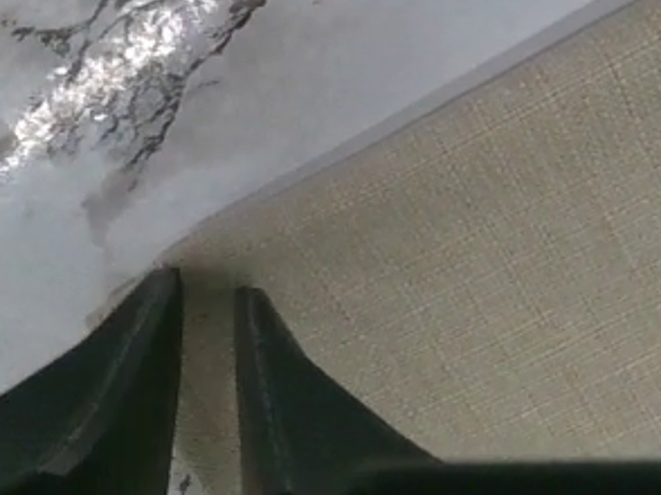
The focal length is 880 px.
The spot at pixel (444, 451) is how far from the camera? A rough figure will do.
167 mm
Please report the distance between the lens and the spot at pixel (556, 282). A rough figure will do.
154 mm
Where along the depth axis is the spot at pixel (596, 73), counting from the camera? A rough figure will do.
142 mm
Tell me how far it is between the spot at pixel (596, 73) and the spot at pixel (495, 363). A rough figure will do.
53 mm
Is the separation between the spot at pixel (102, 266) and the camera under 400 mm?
yep
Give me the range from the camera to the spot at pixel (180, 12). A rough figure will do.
140 mm
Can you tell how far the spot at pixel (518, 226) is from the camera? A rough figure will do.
151 mm
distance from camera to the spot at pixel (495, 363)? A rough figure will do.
160 mm
